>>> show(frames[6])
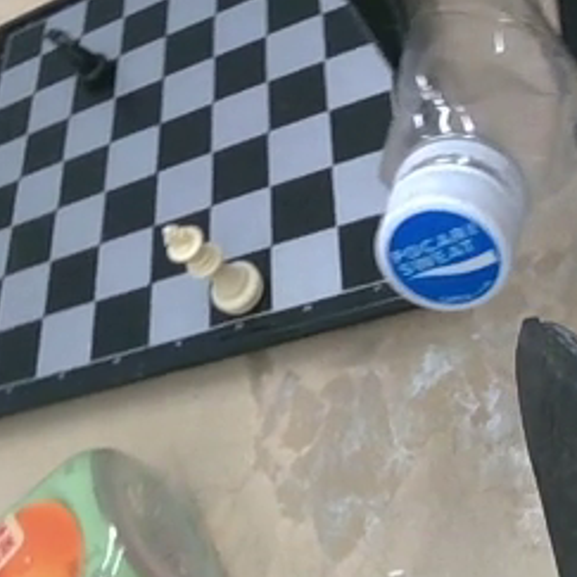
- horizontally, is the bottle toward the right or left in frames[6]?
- Right.
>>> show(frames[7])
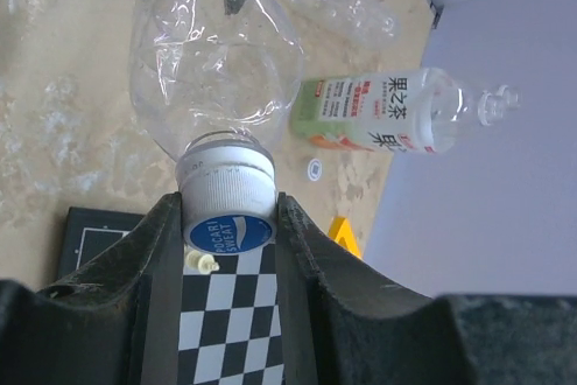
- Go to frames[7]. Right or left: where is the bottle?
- Right.
